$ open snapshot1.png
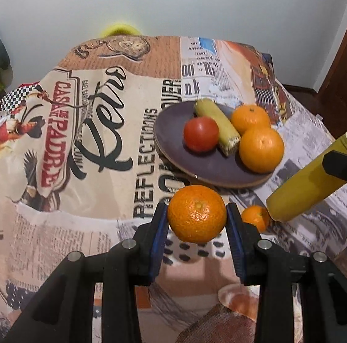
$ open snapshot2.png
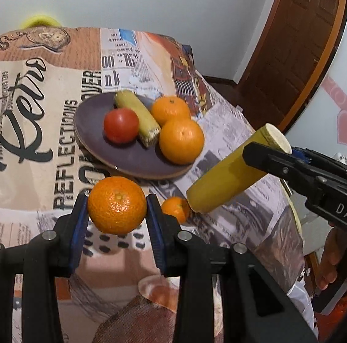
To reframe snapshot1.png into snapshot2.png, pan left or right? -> Right.
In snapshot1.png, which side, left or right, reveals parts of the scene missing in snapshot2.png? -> Left.
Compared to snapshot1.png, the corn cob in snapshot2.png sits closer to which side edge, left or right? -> Left.
